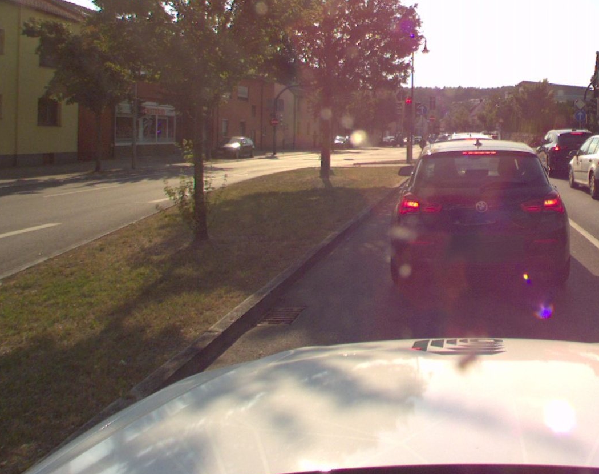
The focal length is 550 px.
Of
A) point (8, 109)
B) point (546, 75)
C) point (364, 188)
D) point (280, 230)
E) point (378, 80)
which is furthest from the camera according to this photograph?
point (546, 75)

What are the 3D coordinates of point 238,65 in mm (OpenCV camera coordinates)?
(-749, -2201, 7424)

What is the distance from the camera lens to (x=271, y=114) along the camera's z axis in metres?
57.5

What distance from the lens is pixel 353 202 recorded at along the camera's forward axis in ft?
38.1

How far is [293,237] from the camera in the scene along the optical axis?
7.90 meters

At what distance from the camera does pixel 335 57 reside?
14.8 metres

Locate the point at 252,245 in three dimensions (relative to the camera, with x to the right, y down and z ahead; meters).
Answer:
(-0.48, 0.07, 7.36)

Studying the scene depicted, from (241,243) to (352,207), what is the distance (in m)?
3.49

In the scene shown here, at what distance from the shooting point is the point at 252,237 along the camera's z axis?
7.98 m

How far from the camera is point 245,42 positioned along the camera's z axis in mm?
6742

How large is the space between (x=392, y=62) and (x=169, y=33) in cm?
901

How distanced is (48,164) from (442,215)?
94.1 feet

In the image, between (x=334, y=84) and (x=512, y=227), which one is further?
(x=334, y=84)

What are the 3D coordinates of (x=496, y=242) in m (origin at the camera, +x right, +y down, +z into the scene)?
(1.78, 0.08, 4.83)

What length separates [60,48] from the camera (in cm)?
2445

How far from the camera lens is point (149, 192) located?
16.8 m

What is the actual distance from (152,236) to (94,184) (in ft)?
42.8

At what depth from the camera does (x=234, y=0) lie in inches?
257

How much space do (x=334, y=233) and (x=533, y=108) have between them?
54.6 m

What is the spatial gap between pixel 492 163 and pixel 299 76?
483 inches

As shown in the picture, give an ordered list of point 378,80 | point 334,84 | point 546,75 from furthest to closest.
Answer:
point 546,75
point 378,80
point 334,84

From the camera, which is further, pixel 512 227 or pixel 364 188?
pixel 364 188
